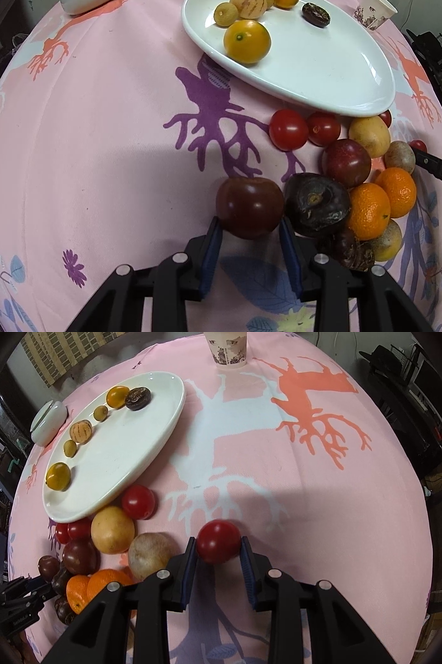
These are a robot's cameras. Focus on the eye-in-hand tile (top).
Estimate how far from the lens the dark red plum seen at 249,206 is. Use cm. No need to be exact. About 10 centimetres.
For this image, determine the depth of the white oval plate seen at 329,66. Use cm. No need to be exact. About 18 centimetres.
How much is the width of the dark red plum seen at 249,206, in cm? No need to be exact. About 4 centimetres.
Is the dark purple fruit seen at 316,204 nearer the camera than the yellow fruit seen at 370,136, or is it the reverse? The dark purple fruit.
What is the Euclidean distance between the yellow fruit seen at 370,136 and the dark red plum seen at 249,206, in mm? About 126 millimetres.
